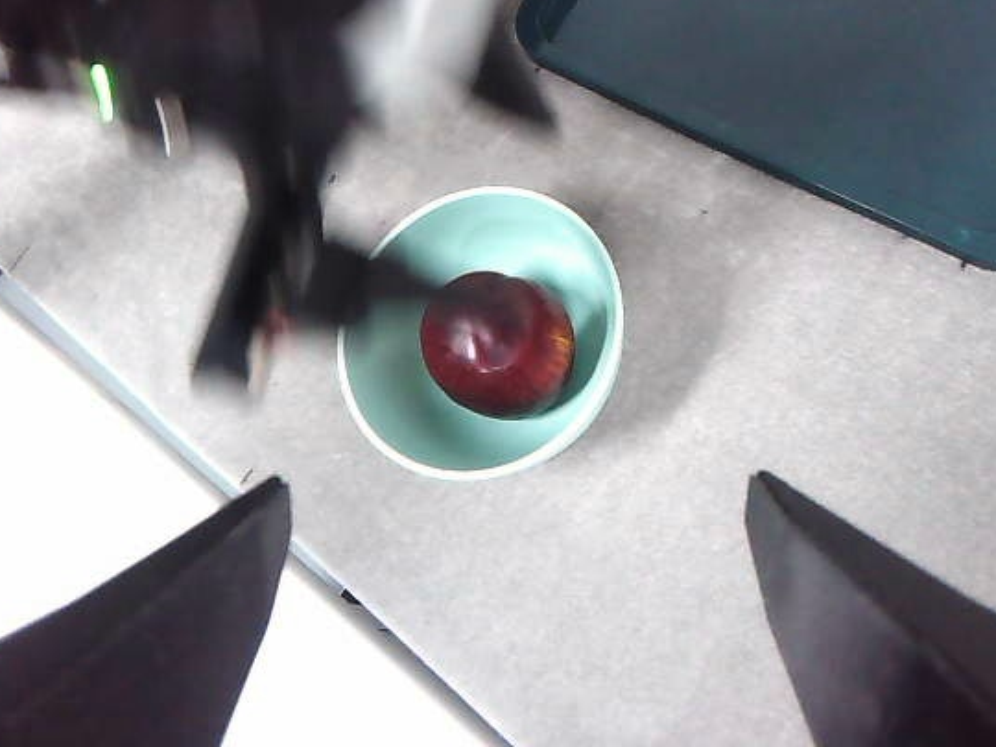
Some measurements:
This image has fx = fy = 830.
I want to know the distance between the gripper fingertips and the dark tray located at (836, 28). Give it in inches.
~13 inches.

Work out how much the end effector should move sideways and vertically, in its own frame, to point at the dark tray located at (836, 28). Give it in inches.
6 inches right and 2 inches up.

